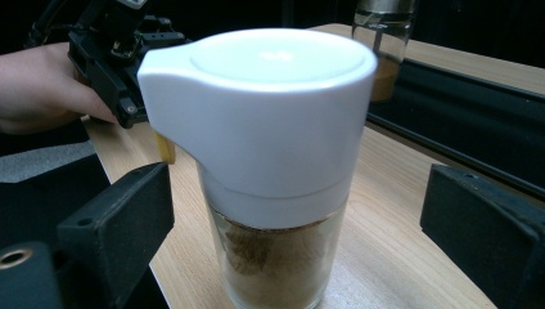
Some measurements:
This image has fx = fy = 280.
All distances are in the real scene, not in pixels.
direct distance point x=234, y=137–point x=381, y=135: 25.7 cm
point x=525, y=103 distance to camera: 32.7 cm
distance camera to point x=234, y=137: 7.8 cm
